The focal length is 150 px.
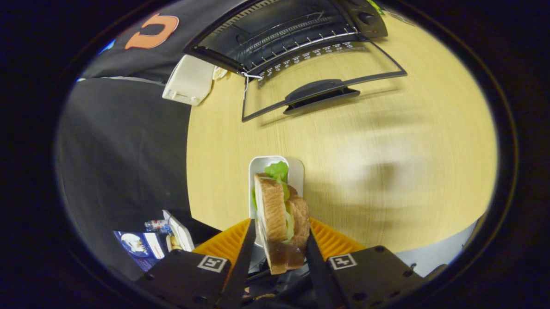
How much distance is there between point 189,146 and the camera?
493 mm

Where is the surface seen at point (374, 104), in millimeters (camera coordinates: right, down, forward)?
(136, -81, 159)

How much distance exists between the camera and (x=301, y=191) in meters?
0.205

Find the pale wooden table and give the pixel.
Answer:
[394,145]

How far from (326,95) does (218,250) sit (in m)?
0.237

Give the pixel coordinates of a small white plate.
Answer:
(258, 170)

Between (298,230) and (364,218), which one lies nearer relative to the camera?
(298,230)

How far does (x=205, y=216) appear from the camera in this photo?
36.8 cm

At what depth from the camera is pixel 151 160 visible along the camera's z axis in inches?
22.25

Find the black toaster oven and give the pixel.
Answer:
(283,27)

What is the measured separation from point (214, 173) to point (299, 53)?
375 millimetres

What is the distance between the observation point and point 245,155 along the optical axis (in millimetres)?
295

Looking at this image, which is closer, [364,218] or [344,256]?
[344,256]

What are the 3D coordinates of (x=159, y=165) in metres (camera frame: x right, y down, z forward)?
(-0.603, 0.058, 0.604)

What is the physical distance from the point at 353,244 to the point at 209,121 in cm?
46.3

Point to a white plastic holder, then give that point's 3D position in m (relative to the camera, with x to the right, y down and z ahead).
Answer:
(189,80), at (-0.274, -0.275, 0.358)

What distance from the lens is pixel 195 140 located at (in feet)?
1.522

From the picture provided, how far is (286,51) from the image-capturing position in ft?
0.725

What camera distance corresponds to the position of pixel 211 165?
371 mm

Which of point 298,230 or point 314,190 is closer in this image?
point 298,230

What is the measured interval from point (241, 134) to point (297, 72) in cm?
18.5
